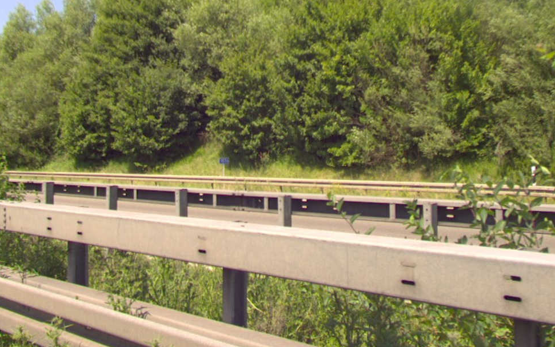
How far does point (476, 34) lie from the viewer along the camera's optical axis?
23.8 meters

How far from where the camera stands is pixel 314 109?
1087 inches

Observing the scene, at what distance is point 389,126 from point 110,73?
19159 mm

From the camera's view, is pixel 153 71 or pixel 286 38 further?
pixel 153 71

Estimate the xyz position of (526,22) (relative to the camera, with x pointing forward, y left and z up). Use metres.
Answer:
(22.02, -9.38, 5.60)

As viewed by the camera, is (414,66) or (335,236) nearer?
(335,236)

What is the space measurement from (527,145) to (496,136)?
3.83ft

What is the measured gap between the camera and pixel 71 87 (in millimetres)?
39558

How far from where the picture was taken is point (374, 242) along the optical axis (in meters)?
10.5

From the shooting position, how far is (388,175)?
25.4m

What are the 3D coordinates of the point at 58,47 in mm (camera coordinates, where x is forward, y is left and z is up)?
(46696, 18520, 10348)

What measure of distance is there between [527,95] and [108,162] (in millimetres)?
27988

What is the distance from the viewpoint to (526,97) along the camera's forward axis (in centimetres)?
2166

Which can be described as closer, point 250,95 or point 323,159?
point 323,159

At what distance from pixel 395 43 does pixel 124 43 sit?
65.3ft

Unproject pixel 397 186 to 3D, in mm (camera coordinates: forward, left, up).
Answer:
(20475, -4202, -446)

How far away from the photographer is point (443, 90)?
26.7 metres

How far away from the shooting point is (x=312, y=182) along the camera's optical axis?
22591 mm

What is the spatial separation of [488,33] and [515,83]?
375cm

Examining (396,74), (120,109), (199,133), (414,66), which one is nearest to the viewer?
(396,74)

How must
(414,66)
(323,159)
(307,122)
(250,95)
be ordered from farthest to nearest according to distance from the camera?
(250,95), (323,159), (307,122), (414,66)

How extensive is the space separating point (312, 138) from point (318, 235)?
1828 cm

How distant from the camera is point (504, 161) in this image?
2250 cm
